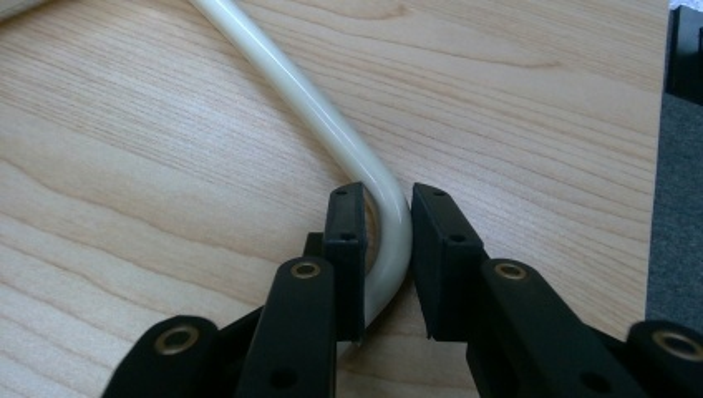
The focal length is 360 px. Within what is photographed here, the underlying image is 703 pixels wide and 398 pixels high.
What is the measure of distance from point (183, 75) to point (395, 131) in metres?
0.077

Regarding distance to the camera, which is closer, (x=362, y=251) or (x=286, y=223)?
(x=362, y=251)

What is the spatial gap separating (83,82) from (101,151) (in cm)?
2.8

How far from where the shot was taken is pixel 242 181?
0.116 metres

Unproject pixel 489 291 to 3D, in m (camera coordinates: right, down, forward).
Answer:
(0.025, 0.017, 0.065)

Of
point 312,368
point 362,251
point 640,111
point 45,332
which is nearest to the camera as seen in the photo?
point 312,368

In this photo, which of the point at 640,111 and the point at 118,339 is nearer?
the point at 118,339

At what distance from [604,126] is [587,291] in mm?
63

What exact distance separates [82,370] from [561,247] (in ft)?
0.477

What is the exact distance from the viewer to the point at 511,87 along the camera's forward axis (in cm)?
13.7

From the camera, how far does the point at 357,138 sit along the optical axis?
0.326 feet

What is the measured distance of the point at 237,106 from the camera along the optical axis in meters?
0.124

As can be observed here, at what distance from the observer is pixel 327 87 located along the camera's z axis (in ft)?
0.425

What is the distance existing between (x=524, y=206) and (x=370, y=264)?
6.2 cm

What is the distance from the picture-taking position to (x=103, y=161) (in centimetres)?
11.4

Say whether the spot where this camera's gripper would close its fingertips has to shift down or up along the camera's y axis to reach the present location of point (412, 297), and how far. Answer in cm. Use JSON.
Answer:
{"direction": "down", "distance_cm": 1.9}

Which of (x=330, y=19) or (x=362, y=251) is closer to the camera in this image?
(x=362, y=251)

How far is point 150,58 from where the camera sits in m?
0.127

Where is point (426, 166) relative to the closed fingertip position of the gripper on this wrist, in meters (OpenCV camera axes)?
(0.017, -0.017, 0.011)

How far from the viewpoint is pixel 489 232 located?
11.8 centimetres

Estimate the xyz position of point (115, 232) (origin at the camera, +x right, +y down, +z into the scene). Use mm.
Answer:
(-70, 10, 107)

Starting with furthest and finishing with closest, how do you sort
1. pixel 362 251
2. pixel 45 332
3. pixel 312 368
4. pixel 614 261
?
1. pixel 614 261
2. pixel 45 332
3. pixel 362 251
4. pixel 312 368

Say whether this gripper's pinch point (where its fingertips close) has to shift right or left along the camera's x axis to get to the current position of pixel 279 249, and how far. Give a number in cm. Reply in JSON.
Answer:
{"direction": "left", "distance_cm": 3.1}

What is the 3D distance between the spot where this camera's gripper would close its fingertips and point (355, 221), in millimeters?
35

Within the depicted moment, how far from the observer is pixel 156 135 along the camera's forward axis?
118 mm

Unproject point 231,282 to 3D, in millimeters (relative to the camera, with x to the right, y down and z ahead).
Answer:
(-35, 25, 105)

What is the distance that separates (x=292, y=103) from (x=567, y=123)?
101mm
